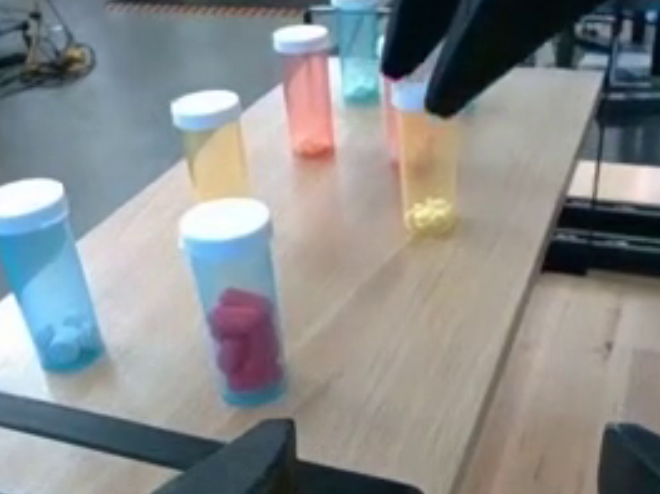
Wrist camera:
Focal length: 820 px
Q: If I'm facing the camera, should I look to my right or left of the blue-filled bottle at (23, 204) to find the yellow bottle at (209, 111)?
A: Left
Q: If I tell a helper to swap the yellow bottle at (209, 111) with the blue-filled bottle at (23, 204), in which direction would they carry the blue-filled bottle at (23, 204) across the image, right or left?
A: Right
